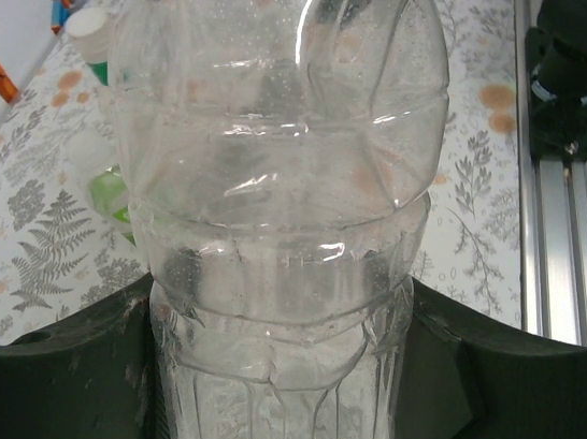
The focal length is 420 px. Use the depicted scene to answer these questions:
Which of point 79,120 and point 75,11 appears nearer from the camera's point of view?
point 79,120

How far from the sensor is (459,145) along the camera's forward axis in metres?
0.473

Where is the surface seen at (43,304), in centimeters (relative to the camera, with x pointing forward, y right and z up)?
(45.4, -27.6, -9.4)

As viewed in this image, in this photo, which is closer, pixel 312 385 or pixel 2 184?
pixel 312 385

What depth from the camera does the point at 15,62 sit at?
2.182ft

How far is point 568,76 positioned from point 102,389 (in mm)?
515

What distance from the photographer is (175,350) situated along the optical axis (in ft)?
0.340

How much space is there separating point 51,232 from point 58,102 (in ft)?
0.751

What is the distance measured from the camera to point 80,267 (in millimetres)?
470

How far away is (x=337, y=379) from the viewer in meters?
0.101

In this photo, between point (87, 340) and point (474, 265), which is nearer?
point (87, 340)

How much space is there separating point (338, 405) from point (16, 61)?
794 mm

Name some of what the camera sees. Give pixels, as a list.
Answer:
- colourless bottle (277, 163)

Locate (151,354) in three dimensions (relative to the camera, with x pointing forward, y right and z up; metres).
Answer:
(0.104, -0.035, -0.034)

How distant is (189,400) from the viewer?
104mm

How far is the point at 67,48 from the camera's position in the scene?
26.48 inches

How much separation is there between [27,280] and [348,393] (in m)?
0.488

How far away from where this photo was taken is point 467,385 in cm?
7.3
